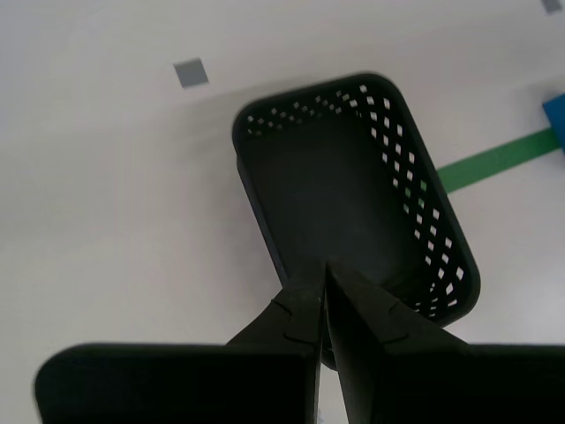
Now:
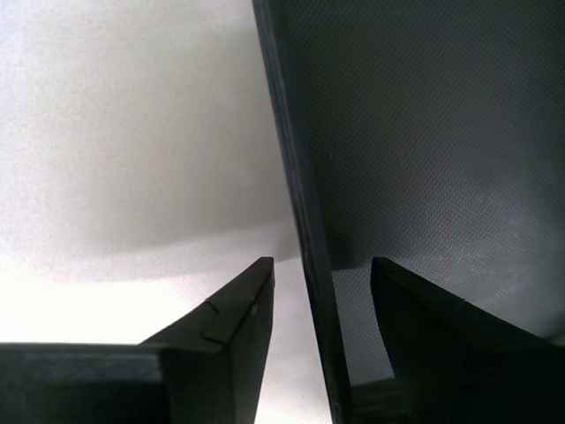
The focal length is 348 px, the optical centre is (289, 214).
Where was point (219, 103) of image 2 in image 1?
[229, 204]
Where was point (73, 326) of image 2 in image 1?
[177, 307]
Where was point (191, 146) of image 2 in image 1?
[220, 221]
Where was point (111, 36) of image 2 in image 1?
[188, 187]
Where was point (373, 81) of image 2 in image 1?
[285, 187]
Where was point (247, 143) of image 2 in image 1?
[242, 217]
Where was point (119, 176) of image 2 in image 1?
[194, 237]
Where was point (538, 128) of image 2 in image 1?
[354, 193]
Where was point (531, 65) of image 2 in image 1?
[342, 172]
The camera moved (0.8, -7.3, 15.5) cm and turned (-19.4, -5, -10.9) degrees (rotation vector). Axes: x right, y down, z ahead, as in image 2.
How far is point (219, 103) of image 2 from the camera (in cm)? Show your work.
In image 1: (229, 204)
Lens distortion: small
With the camera's turn undone = (229, 204) rotated by (19.4, 5, 10.9) degrees = (272, 72)
Disparity in x = 272 - 219 = 53 px
Pixels from centre = 272 - 289 = -17 px
Depth = (focal length × move right - pixels from centre × move ahead) / disparity = (348 × 0.8 - (-17) × 15.5) / 53 = (278.4 - (-263.5)) / 53 = 541.9 / 53 = 10.2 cm
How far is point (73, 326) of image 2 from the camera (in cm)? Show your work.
In image 1: (177, 307)
Lens distortion: small
With the camera's turn undone = (177, 307) rotated by (19.4, 5, 10.9) degrees = (208, 168)
Disparity in y = 168 - 326 = -158 px
Pixels from centre = 168 - 214 = -46 px
Depth = (focal length × move down - pixels from centre × move ahead) / disparity = (348 × (-7.3) - (-46) × 15.5) / (-158) = (-2540.4 - (-713)) / (-158) = -1827.4 / (-158) = 11.6 cm
